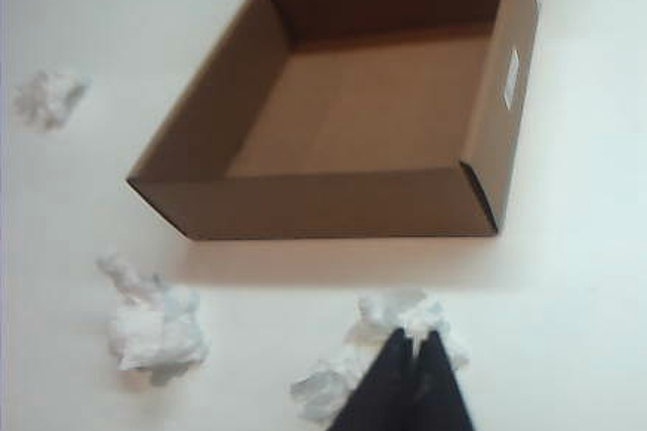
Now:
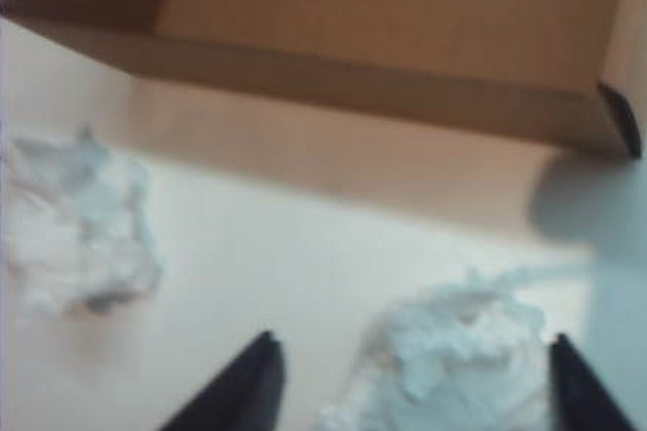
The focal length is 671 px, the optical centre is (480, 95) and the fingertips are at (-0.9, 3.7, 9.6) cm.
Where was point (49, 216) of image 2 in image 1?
[144, 308]
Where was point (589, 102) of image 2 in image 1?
[456, 175]
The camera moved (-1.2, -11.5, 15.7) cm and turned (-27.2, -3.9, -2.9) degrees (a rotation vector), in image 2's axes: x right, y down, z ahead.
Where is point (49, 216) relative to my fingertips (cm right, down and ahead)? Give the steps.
In image 1: (144, 308)
Lens distortion: small
Without the rotation = (144, 308) rotated by (27.2, 3.9, 2.9) degrees = (206, -35)
Disparity in y = -35 - 216 = -251 px
Pixels from centre = -35 - 95 = -130 px
Depth = (focal length · move down - pixels from centre · move ahead) / disparity = (671 · (-11.5) - (-130) · 15.7) / (-251) = (-7716.5 - (-2041)) / (-251) = -5675.5 / (-251) = 22.6 cm
Right of the camera = (x - centre x) · depth / focal length = (49 - 480) · 22.6 / 671 = -14.5 cm
Down from the camera = (y - centre y) · depth / focal length = (216 - 95) · 22.6 / 671 = 4.1 cm
From the fingertips = (right, down, depth) - fingertips = (-14.5, 4.1, 22.6) - (-0.9, 3.7, 9.6) = (-13.6, 0.4, 13.0) cm
Is that point where the fingertips would close? no
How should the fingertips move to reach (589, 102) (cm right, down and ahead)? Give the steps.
In image 1: (456, 175)
Lens distortion: small
Without the rotation = (456, 175) rotated by (27.2, 3.9, 2.9) degrees = (507, -155)
Disparity in y = -155 - 102 = -257 px
Pixels from centre = -155 - 95 = -250 px
Depth = (focal length · move down - pixels from centre · move ahead) / disparity = (671 · (-11.5) - (-250) · 15.7) / (-257) = (-7716.5 - (-3925)) / (-257) = -3791.5 / (-257) = 14.8 cm
Right of the camera = (x - centre x) · depth / focal length = (589 - 480) · 14.8 / 671 = 2.4 cm
Down from the camera = (y - centre y) · depth / focal length = (102 - 95) · 14.8 / 671 = 0.2 cm
From the fingertips = (right, down, depth) - fingertips = (2.4, 0.2, 14.8) - (-0.9, 3.7, 9.6) = (3.3, -3.5, 5.2) cm
Is that point where the fingertips would close? no
